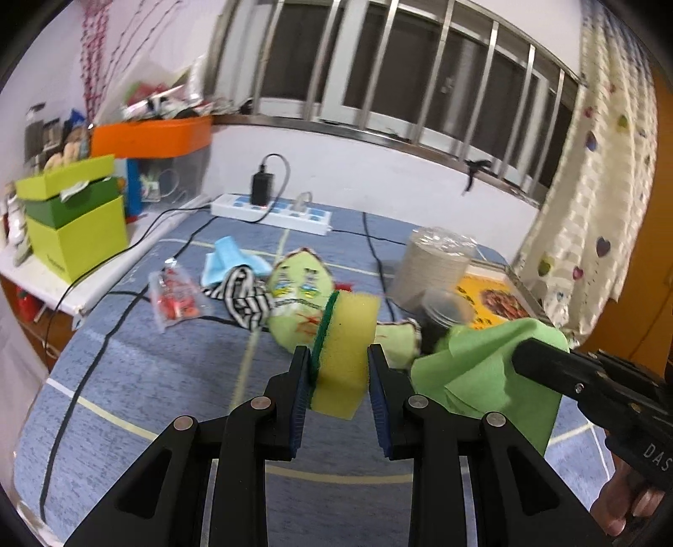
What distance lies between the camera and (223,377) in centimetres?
21.8

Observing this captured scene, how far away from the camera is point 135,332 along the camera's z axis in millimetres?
220

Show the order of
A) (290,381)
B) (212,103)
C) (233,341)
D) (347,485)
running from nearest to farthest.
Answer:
(290,381), (347,485), (233,341), (212,103)

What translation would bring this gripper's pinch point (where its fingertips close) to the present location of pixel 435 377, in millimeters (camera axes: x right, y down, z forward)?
(57, 17, 4)

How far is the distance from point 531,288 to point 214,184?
1.031 meters

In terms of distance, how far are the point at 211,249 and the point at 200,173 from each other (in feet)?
1.152

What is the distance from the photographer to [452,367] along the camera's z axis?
12.8 centimetres

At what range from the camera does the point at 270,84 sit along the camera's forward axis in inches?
22.77

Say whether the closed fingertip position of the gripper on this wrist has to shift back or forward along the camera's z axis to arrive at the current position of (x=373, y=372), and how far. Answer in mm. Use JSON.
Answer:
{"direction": "back", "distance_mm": 29}

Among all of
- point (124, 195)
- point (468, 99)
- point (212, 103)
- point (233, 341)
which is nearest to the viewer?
point (233, 341)

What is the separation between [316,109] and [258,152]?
0.201 metres

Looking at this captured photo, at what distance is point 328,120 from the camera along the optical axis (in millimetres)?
584

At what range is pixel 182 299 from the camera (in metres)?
0.244

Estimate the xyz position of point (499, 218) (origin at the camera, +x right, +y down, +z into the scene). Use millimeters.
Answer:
(492, -205, 652)

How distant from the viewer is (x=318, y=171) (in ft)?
1.991

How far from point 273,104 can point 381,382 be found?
79.6cm

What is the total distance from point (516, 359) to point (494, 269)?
0.498m

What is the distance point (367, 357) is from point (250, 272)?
186 millimetres

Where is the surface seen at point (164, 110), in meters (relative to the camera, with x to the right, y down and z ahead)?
(-0.334, -0.342, 0.335)

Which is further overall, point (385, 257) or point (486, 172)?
point (486, 172)

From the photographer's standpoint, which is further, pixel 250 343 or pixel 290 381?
pixel 250 343

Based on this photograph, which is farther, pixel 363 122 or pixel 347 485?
pixel 363 122

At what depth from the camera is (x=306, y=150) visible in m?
0.577

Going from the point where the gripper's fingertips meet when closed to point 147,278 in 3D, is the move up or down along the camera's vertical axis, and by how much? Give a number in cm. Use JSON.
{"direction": "up", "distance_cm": 4.5}

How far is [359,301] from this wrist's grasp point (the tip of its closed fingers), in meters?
0.031

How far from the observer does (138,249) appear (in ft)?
1.172

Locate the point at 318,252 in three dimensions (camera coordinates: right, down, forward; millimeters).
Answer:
(-31, -58, 443)
